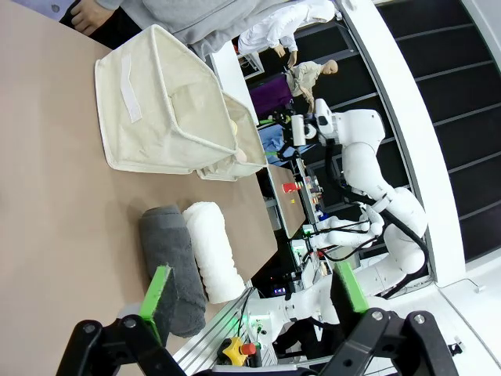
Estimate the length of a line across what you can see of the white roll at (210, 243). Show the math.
True span: about 20.7 cm
Endpoints: (198, 202), (228, 300)
Span in pixels = sqrt((228 - 198)^2 + (300 - 202)^2) = 102 px
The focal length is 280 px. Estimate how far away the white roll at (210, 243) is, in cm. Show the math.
Depth = focal length * true span / span in pixels = 280 * 20.7 / 102 = 56.8 cm
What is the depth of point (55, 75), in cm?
33.3
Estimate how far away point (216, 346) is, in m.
0.776
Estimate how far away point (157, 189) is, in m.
0.525
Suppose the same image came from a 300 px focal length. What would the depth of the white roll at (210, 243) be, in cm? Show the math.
Depth = focal length * true span / span in pixels = 300 * 20.7 / 102 = 60.9 cm
